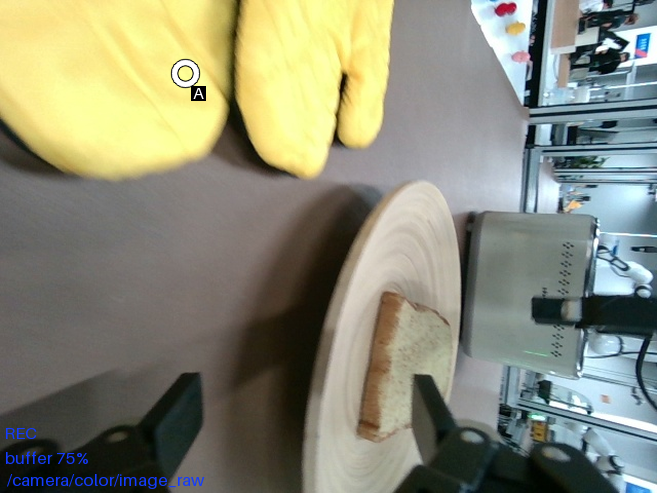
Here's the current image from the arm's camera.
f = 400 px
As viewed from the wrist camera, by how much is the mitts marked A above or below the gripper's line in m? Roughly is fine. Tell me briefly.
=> Should be 0.13 metres up.
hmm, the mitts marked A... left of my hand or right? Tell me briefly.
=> Left.
